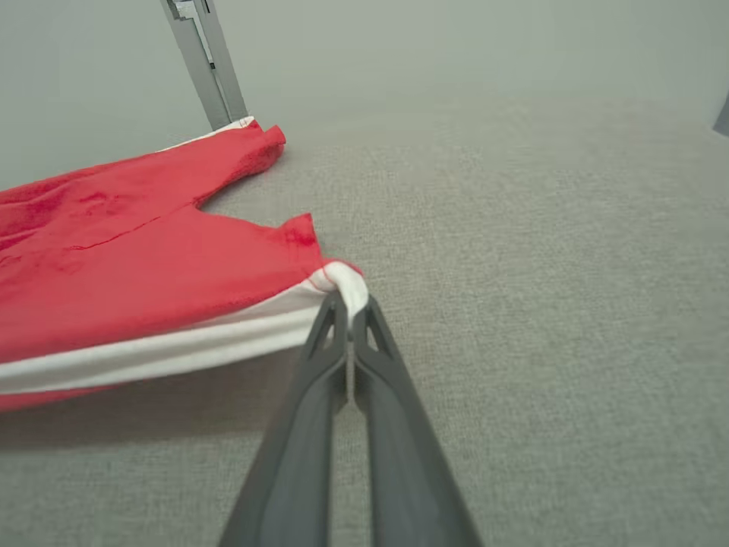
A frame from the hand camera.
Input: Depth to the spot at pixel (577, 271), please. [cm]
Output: about 19.8 cm
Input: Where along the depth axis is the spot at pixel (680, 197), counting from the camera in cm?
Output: about 23.7 cm
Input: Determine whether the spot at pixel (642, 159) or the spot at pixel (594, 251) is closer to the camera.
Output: the spot at pixel (594, 251)
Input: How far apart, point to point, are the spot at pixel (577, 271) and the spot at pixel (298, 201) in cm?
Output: about 18.0 cm
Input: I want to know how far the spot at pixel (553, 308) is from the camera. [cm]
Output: about 18.2 cm
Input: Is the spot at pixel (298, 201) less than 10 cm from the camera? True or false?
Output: false
